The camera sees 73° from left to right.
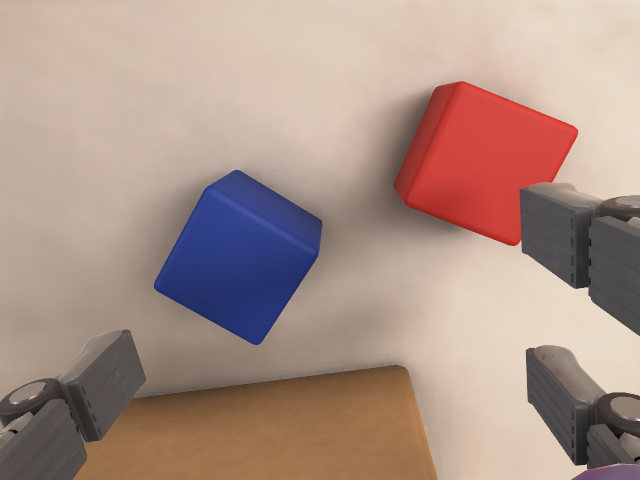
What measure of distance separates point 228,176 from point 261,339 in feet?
0.229

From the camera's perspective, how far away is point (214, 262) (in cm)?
16.8

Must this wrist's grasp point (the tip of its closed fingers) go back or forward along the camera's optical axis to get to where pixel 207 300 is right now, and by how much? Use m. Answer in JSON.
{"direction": "forward", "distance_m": 0.029}

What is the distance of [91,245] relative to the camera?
0.222 metres

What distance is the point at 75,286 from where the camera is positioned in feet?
0.750

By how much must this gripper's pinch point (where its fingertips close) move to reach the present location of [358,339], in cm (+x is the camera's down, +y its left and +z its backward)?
(2.4, -1.9, -8.8)

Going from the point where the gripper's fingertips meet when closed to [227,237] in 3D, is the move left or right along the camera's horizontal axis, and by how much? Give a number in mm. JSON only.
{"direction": "left", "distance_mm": 36}

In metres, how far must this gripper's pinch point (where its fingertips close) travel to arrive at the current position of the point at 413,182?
0.066

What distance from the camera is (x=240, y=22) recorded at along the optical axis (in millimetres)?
189

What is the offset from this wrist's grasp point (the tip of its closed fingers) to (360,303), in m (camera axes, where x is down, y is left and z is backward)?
(0.004, -0.020, -0.081)

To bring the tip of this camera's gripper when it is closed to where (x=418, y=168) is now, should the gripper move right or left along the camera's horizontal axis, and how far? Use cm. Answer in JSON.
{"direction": "right", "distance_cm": 3.7}

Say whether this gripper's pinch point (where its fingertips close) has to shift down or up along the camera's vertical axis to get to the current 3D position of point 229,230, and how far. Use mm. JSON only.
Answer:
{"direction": "up", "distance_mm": 33}

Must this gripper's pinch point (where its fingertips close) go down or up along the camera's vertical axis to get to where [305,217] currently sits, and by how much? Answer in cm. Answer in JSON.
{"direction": "up", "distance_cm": 3.9}

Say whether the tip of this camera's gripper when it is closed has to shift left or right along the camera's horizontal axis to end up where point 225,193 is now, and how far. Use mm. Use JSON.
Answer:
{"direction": "left", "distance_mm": 37}

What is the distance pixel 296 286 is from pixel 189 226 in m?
0.047

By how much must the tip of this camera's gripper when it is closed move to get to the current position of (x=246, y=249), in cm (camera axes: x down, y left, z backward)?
(-2.6, 2.9, -2.2)

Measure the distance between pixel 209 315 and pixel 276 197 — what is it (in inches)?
2.39

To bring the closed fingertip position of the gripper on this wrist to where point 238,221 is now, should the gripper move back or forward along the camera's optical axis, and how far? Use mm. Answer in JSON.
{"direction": "forward", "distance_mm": 19}

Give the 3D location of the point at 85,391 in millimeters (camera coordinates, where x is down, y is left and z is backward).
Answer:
(42, 64, -119)

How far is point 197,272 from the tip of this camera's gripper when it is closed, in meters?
0.058
